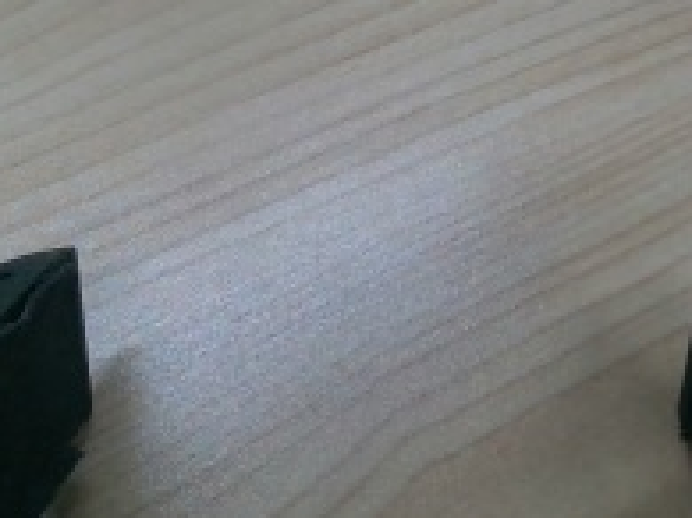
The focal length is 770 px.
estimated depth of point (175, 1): 13.7 centimetres
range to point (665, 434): 10.5 centimetres
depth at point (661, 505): 10.1 centimetres
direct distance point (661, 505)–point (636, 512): 0.3 centimetres
